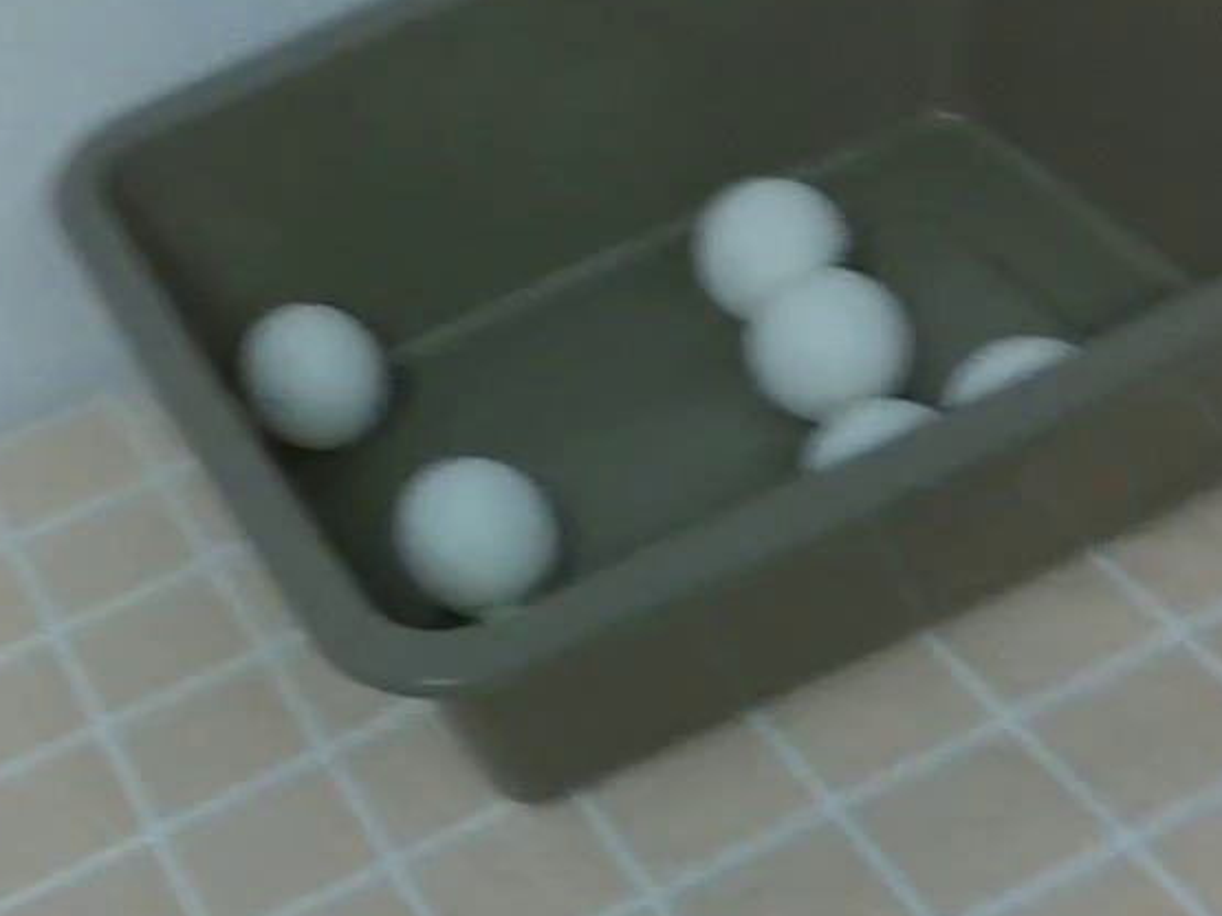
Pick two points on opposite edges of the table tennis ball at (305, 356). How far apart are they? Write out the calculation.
Physical size: about 4.1 cm
Edge pixels: (278, 310), (353, 439)
Apparent size = sqrt((353 - 278)^2 + (439 - 310)^2) = 149 px
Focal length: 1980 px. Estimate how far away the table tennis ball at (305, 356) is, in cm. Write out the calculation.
Depth = focal length * physical size / apparent size = 1980 * 4.1 / 149 = 54.5 cm
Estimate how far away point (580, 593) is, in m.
0.392
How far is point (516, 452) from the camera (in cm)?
54.9
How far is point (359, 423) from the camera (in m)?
0.550
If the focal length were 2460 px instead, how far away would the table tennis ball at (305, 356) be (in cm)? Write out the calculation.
Depth = focal length * physical size / apparent size = 2460 * 4.1 / 149 = 67.7 cm
